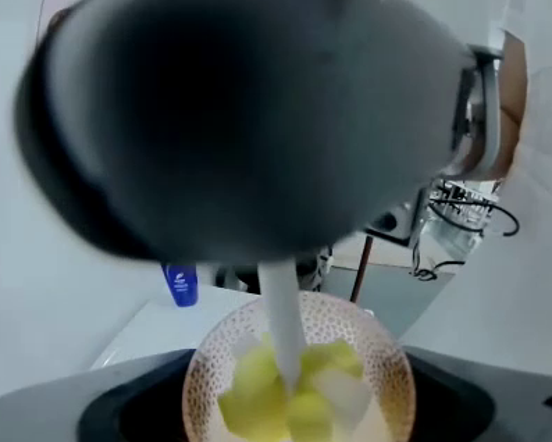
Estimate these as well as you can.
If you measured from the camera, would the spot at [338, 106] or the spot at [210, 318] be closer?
spot at [338, 106]

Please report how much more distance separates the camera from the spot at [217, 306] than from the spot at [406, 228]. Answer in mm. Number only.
237

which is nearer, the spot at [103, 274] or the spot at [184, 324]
spot at [103, 274]

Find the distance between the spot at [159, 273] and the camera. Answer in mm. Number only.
374

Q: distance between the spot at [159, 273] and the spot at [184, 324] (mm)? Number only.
123

